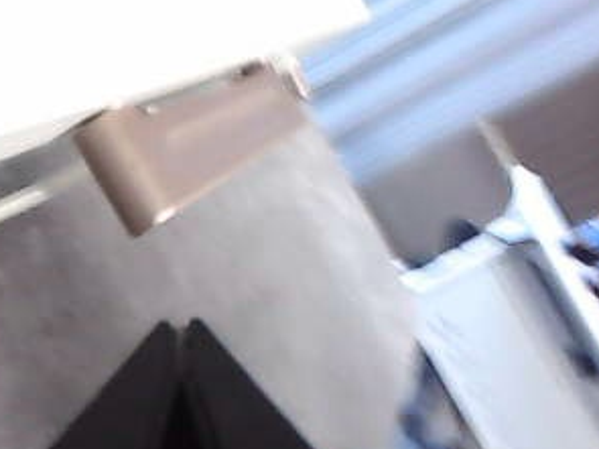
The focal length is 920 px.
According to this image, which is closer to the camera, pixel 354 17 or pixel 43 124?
pixel 43 124

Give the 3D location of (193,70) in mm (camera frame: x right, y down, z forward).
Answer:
(-24, -36, 213)

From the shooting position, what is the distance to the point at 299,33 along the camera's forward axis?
0.958 feet

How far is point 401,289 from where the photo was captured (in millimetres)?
1065

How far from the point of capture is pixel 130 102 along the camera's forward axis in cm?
20.3

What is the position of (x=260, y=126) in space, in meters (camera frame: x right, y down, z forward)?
(-0.011, -0.029, 0.278)

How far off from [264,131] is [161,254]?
1.102ft

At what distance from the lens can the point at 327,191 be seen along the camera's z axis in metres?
0.985

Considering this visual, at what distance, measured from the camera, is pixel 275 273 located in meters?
0.756

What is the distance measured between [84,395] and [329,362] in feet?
1.095

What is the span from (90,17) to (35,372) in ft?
1.006

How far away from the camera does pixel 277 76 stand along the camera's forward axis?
311 mm

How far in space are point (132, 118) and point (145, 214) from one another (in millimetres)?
25

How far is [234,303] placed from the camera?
66.7 centimetres

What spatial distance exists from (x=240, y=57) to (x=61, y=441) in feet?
0.549

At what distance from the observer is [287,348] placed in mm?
712

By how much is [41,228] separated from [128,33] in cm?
33.2

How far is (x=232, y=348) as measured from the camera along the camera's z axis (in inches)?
25.01

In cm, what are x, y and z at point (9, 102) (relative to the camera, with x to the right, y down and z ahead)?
(-4.4, -1.8, 13.6)
